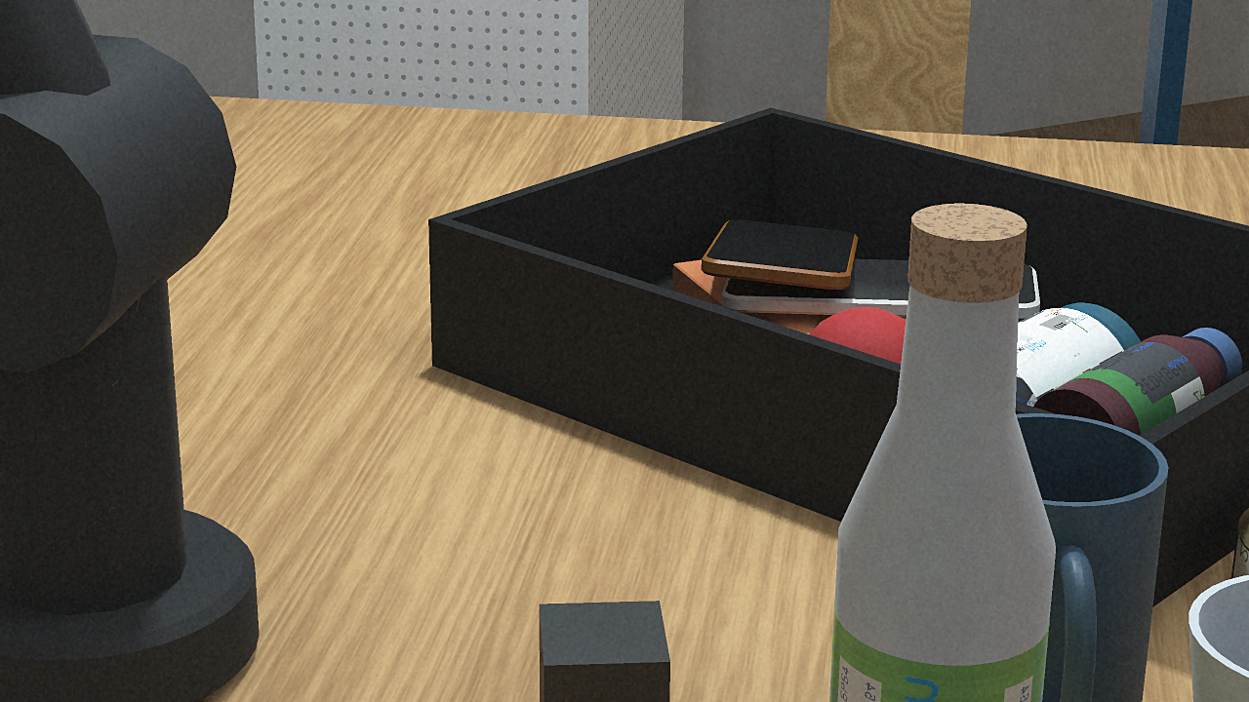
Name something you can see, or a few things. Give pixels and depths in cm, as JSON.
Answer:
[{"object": "phone", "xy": [782, 254], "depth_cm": 108.8}]

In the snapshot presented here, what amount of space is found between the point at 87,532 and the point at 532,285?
0.30 metres

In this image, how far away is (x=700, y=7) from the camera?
4078mm

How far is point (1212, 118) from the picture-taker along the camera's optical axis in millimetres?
4611

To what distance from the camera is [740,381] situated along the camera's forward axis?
95.7cm

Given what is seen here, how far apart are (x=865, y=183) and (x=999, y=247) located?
630 millimetres

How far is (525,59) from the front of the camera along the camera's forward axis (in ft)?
7.09

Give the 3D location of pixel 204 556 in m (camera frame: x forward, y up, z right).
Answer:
(0.832, -0.076, -0.155)

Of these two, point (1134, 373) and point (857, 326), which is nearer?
point (1134, 373)

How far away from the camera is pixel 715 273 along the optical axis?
1.06 meters

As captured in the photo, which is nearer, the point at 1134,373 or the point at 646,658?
the point at 646,658

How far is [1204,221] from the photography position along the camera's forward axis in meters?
1.07

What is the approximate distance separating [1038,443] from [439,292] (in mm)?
365

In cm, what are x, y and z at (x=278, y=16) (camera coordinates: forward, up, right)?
(218.0, 32.5, -33.5)

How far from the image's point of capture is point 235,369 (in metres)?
1.09

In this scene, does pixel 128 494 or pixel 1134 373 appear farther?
pixel 1134 373

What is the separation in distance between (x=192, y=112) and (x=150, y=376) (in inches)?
3.65

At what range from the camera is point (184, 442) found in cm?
100.7
